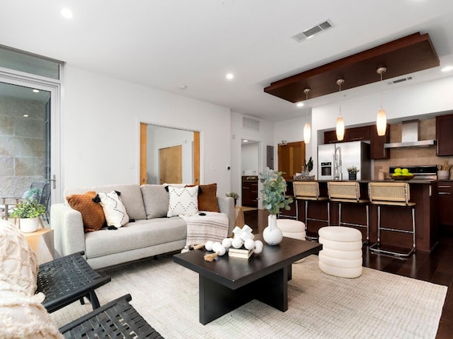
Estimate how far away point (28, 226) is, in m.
2.38
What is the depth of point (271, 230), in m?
2.20
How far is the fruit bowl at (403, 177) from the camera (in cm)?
413.3
